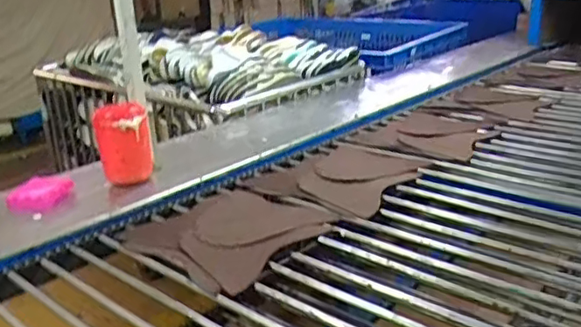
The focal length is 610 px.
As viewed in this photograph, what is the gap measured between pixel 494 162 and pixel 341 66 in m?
0.85

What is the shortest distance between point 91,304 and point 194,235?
22.7 cm

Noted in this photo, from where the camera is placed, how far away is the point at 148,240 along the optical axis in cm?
106.6

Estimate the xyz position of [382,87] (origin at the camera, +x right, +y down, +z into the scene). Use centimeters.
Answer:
(30.9, -25.3, 204.3)

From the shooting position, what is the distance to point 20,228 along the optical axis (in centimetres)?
116.4

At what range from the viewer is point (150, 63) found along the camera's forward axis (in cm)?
205.8

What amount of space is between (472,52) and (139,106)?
5.198ft

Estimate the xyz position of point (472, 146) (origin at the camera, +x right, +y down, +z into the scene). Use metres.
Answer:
(0.433, -0.041, 1.449)

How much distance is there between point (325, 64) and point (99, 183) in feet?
3.23

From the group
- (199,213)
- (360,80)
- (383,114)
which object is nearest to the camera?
(199,213)

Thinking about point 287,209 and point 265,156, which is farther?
point 265,156

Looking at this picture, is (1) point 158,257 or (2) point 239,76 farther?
(2) point 239,76

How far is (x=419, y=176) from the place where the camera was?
4.247 feet

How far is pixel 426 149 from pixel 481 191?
25.0 centimetres

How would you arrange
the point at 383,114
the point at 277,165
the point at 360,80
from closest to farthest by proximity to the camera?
the point at 277,165 → the point at 383,114 → the point at 360,80

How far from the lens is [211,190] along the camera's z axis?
130.6 centimetres

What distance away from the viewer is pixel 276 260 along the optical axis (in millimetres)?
983

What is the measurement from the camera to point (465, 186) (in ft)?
4.10

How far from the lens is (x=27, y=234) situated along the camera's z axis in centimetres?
117.0

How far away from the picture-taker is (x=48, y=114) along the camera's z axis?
2438mm

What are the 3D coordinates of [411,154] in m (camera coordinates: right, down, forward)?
(0.284, -0.022, 1.430)

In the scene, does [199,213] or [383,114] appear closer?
[199,213]

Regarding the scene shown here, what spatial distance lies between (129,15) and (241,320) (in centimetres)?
73.4
